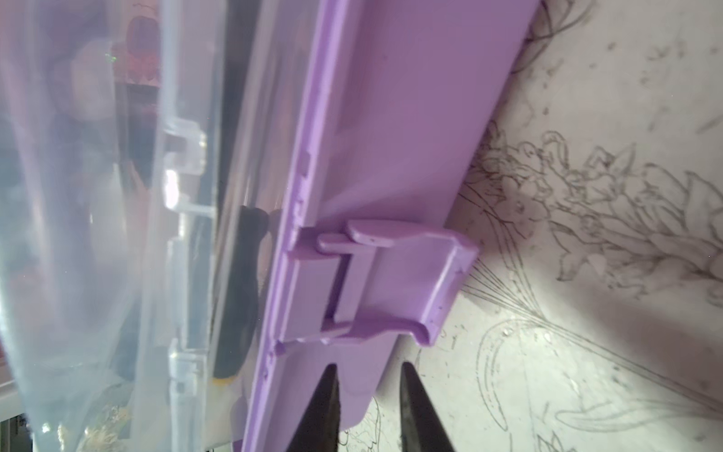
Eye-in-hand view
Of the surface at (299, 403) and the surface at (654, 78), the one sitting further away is the surface at (299, 403).
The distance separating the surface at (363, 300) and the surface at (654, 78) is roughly 4.2 inches.
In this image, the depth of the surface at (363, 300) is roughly 4.1 inches.
